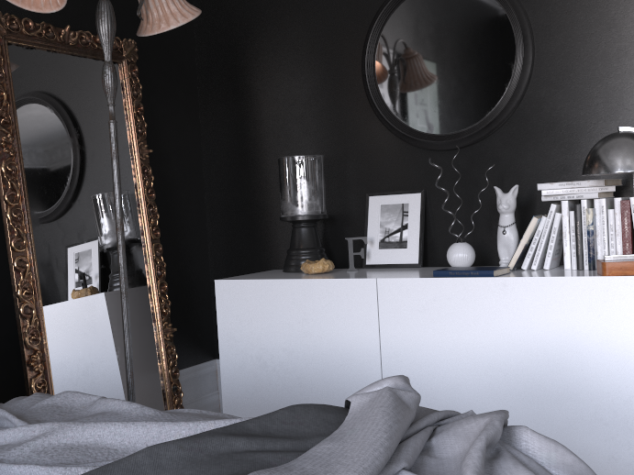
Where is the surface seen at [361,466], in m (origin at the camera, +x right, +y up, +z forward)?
(0.08, -0.43, 1.52)

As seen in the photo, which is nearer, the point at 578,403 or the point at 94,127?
the point at 578,403

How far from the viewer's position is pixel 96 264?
403 centimetres

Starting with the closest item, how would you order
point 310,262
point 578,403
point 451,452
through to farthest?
point 451,452, point 578,403, point 310,262

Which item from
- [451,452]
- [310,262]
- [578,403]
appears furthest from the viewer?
[310,262]

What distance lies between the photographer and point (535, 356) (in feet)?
11.1

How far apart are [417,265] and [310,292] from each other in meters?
0.64

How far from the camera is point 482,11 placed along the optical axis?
4.04 metres

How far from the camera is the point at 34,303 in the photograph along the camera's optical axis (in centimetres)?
367

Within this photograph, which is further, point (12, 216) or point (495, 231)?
point (495, 231)

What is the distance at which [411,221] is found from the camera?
4.26 m

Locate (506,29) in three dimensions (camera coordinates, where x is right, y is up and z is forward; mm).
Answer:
(929, 1017, 3984)

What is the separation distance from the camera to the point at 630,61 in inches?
147

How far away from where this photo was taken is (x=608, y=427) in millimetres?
3245

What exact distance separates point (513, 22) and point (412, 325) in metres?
1.57

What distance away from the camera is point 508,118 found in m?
4.04

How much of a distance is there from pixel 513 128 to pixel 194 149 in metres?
1.94

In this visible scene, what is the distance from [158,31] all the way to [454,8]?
1.50 metres

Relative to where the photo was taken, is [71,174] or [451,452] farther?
[71,174]

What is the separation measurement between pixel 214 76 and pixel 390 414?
11.5 feet

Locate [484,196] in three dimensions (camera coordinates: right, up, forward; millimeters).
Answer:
(850, 207, 4119)

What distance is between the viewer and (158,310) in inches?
171

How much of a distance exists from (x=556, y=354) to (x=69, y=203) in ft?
7.70
